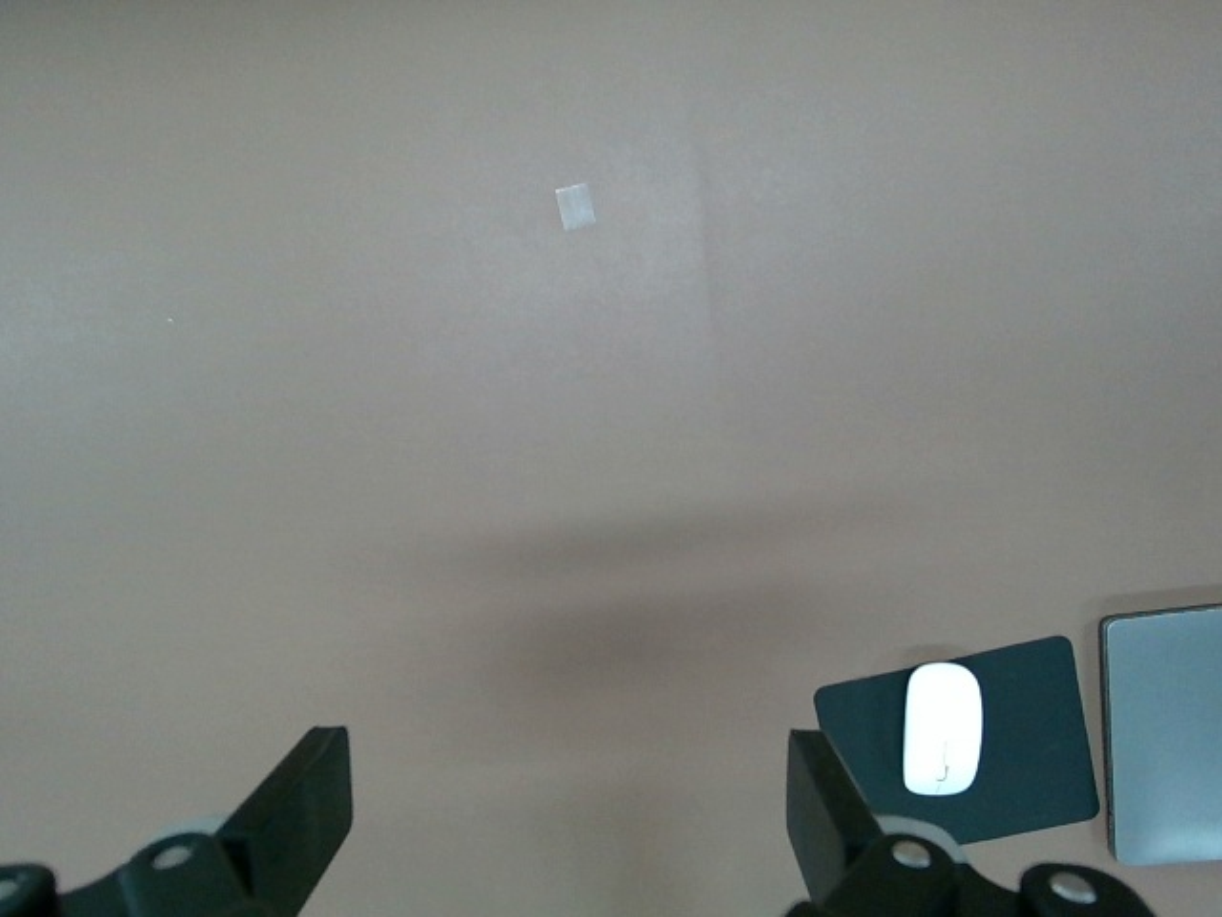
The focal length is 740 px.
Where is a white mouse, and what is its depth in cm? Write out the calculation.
Pixel: (940, 726)
Opposite edges: (943, 663), (943, 795)
Size in pixels = 795 − 663 = 132 px
Actual size ≈ 10.8 cm
Depth = focal length × actual size / size in pixels = 740 × 10.8 / 132 = 60.5 cm
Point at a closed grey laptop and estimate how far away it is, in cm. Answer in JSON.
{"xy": [1165, 734], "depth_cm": 58.1}
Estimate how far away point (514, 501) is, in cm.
58.3
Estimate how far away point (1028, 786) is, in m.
0.596
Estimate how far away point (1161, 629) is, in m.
0.568
